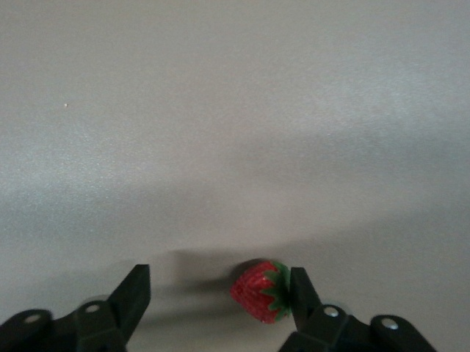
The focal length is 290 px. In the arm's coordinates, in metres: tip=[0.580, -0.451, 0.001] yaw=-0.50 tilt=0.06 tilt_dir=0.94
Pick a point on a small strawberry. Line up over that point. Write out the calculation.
Small strawberry: at (260, 290)
Going straight down, the gripper lands at: (219, 284)
Offset right in the image ≈ 0.022 m
Offset up in the image ≈ 0.003 m
Image right, in the arm's axes = (cos(yaw), sin(yaw)) = (cos(-0.50), sin(-0.50)) = (0.878, -0.479)
Image up, in the arm's axes = (-sin(yaw), cos(yaw)) = (0.479, 0.878)
Move = offset right × image right + offset up × image up = 0.022 × (0.878, -0.479) + 0.003 × (0.479, 0.878) = (0.021, -0.008) m
Goal = tip + move = (0.580, -0.451) + (0.021, -0.008) = (0.601, -0.459) m
Distance to move = √(0.021² + (-0.008)²) = 0.022 m
Lined up to begin with (within 0.02 m)? 0.022 ≥ 0.02, so no
